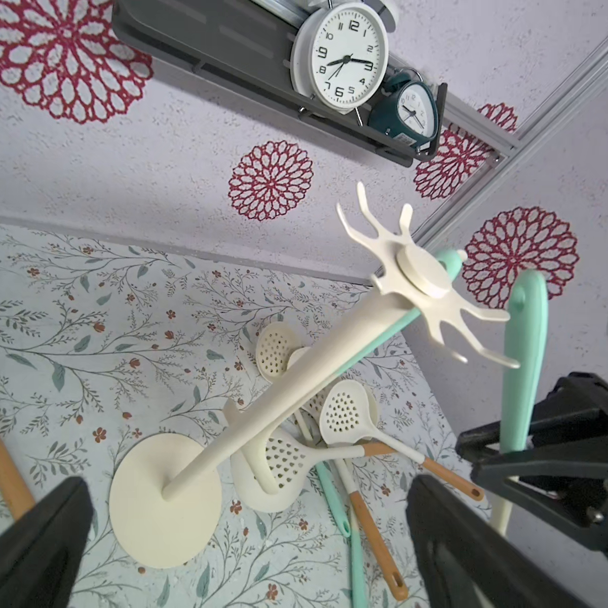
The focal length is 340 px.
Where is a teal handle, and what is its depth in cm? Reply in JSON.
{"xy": [526, 330], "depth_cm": 16.3}
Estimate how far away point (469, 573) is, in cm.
7.4
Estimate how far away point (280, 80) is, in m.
0.41
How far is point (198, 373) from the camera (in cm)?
53.6
